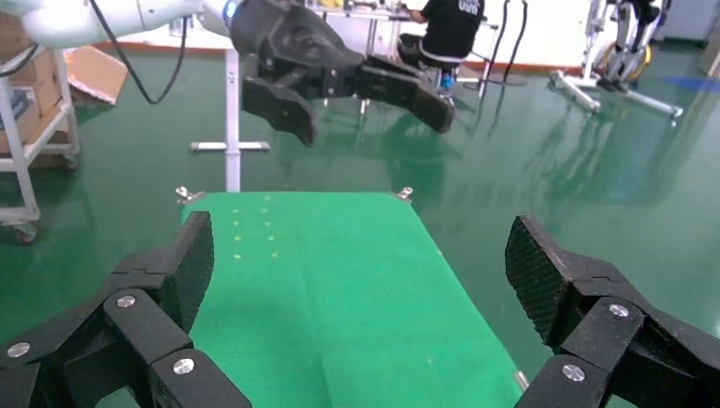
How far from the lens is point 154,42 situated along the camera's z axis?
328.1cm

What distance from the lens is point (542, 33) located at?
3.787 m

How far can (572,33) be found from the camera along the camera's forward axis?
382.6 cm

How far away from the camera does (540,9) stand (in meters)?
3.674
